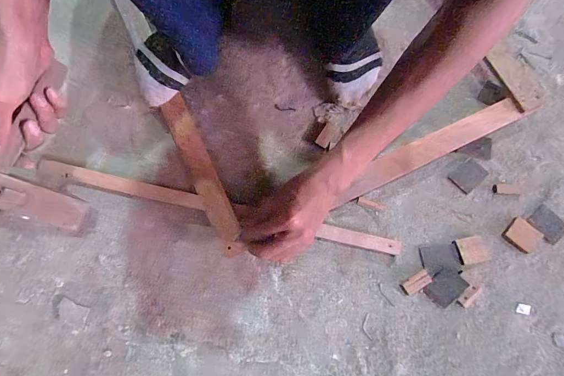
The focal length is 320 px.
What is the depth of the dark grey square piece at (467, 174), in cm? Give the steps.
Opposite edges: (480, 163), (456, 187)
Real size ≈ 5.0 cm
Apparent size = √((480 − 456)² + (187 − 163)²) = 34 px
Depth = focal length × real size ÷ apparent size = 320 × 5.0 ÷ 34 = 47.1 cm
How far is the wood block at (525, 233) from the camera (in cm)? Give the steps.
Opposite edges: (508, 225), (537, 248)
Real size ≈ 5.2 cm
Apparent size = √((537 − 508)² + (248 − 225)²) = 37 px
Depth = focal length × real size ÷ apparent size = 320 × 5.2 ÷ 37 = 45.0 cm
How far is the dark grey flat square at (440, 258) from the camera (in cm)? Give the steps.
Opposite edges: (419, 259), (461, 259)
Real size ≈ 5.8 cm
Apparent size = 461 − 419 = 42 px
Depth = focal length × real size ÷ apparent size = 320 × 5.8 ÷ 42 = 44.2 cm
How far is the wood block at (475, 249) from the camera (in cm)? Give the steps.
Opposite edges: (457, 249), (491, 249)
Real size ≈ 4.8 cm
Apparent size = 491 − 457 = 34 px
Depth = focal length × real size ÷ apparent size = 320 × 4.8 ÷ 34 = 45.2 cm
